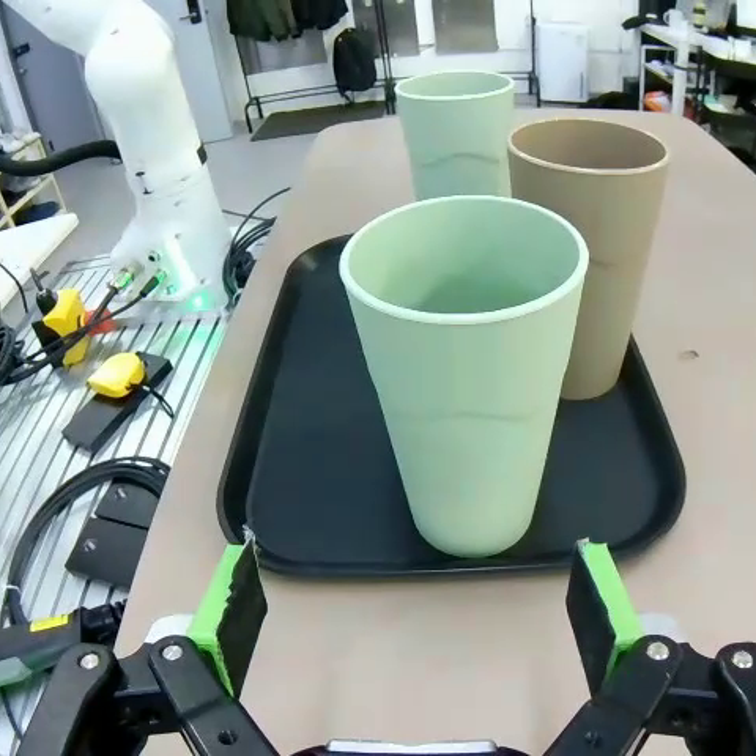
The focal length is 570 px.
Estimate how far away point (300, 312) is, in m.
0.46
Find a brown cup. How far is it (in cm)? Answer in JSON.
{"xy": [594, 172], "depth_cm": 23.3}
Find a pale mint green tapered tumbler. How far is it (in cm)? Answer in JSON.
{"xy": [465, 284], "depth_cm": 24.3}
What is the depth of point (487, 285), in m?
0.24
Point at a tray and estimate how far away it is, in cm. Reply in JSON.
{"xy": [311, 479], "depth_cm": 33.1}
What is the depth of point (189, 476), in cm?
34.3
